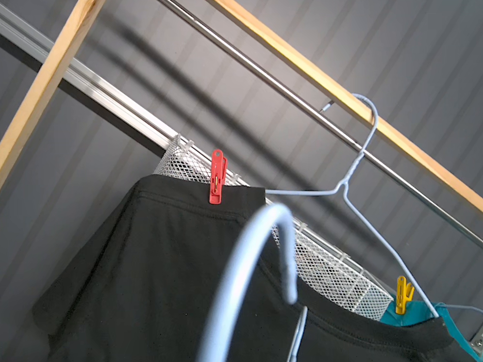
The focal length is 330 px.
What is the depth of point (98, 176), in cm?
48.2
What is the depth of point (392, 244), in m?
0.617
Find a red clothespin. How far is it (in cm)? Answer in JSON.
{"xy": [220, 163], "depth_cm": 35.1}
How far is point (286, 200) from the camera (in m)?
0.554
